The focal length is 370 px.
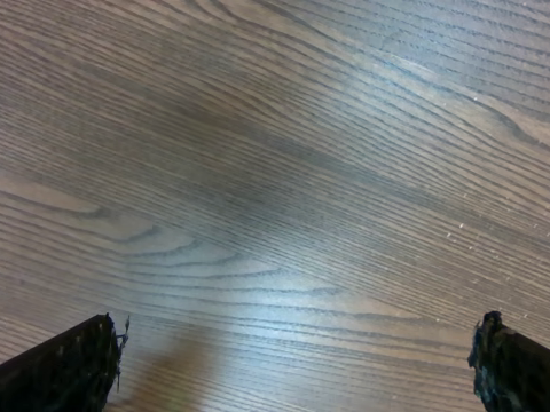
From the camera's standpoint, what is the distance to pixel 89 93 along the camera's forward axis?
0.245 m

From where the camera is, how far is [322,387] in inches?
12.29

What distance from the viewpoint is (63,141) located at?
0.257 meters

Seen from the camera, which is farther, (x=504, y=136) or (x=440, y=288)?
(x=440, y=288)

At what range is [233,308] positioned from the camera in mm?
292

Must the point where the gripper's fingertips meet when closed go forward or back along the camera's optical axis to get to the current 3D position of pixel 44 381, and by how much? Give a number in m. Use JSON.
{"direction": "back", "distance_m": 0.022}

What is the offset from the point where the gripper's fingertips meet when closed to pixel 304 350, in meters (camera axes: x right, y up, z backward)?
(0.018, -0.084, -0.206)

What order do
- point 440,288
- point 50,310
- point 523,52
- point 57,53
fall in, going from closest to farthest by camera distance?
point 523,52 → point 57,53 → point 440,288 → point 50,310

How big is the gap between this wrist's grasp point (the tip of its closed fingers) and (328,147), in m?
0.170

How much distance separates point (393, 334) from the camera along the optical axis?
0.291 metres

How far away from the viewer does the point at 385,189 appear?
0.828 ft

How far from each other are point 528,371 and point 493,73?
210 millimetres

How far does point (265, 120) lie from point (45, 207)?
169 mm

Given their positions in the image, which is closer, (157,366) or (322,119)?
(322,119)

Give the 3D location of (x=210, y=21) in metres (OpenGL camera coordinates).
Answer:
(-0.039, 0.111, -0.226)

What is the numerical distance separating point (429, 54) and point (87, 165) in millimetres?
235

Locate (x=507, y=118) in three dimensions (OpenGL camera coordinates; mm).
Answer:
(151, 57, -231)

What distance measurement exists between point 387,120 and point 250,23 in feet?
0.342

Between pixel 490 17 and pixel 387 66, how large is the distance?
2.62 inches

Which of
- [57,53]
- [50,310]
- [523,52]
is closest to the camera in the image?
[523,52]

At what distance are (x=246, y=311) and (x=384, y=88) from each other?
0.628 ft

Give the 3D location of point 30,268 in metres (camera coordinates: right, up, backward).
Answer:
(-0.183, -0.047, -0.291)

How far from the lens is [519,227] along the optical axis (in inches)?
10.02

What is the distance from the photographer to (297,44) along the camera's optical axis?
227 mm

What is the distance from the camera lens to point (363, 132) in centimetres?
24.1

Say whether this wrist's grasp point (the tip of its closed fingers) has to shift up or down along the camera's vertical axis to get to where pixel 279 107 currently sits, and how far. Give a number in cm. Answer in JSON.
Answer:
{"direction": "up", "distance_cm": 9.8}

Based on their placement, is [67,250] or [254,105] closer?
[254,105]
